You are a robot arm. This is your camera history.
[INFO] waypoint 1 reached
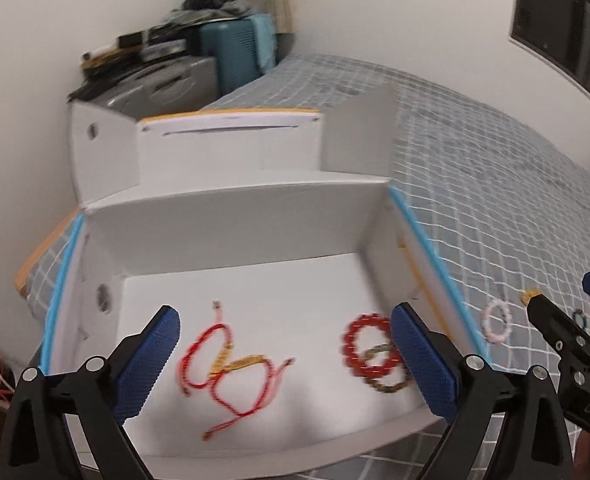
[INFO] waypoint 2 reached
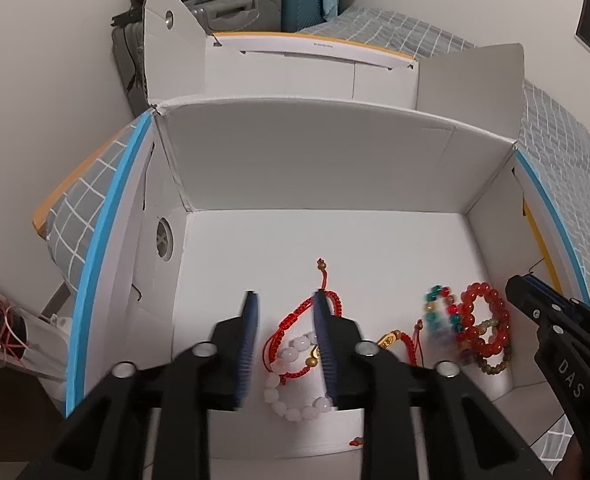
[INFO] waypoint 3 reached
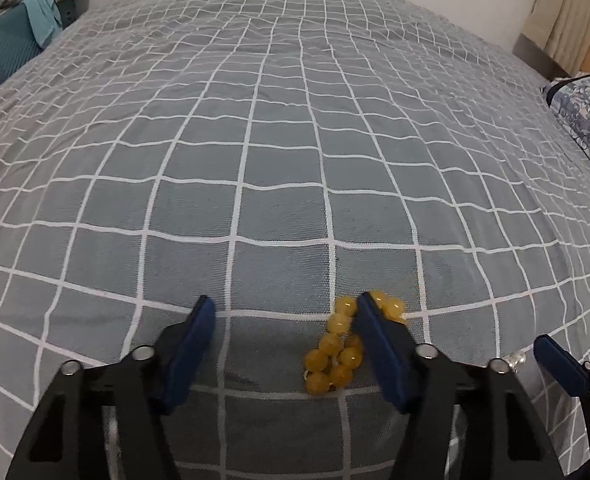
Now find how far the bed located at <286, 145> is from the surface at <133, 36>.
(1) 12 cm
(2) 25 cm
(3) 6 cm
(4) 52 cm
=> (4) 52 cm
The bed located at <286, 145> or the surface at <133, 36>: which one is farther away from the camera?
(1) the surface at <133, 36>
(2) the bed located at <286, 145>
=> (1) the surface at <133, 36>
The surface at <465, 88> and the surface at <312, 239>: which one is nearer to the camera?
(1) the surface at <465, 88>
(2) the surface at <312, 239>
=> (2) the surface at <312, 239>
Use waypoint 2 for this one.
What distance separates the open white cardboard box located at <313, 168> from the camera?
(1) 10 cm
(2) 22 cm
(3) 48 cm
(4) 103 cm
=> (2) 22 cm
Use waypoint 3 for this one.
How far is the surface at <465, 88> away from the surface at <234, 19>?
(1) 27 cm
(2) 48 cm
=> (2) 48 cm
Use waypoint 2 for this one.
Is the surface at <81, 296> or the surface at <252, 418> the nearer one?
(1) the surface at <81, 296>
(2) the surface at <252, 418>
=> (1) the surface at <81, 296>
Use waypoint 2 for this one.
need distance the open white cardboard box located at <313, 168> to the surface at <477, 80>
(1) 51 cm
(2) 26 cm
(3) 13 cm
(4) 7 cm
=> (2) 26 cm
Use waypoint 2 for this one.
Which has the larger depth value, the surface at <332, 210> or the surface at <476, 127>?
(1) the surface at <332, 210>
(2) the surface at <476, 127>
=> (1) the surface at <332, 210>
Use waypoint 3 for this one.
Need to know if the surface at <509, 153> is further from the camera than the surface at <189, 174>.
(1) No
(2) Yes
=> (2) Yes
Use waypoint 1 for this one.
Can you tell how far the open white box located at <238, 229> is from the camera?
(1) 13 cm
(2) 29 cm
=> (2) 29 cm
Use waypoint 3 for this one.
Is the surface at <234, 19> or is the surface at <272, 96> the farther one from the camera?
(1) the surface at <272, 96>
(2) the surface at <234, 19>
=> (2) the surface at <234, 19>
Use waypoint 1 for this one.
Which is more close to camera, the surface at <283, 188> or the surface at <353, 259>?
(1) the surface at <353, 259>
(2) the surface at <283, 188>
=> (2) the surface at <283, 188>
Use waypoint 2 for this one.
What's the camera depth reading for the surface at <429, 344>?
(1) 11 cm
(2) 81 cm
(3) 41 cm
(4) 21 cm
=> (4) 21 cm
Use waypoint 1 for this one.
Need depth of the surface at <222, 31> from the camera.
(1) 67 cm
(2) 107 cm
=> (1) 67 cm
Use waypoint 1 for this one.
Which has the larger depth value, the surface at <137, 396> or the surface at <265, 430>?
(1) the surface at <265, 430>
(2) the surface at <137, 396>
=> (1) the surface at <265, 430>
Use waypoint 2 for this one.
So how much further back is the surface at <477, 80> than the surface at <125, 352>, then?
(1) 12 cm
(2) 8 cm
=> (1) 12 cm
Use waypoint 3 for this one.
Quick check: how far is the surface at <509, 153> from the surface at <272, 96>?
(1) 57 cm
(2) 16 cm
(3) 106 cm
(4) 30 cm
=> (4) 30 cm
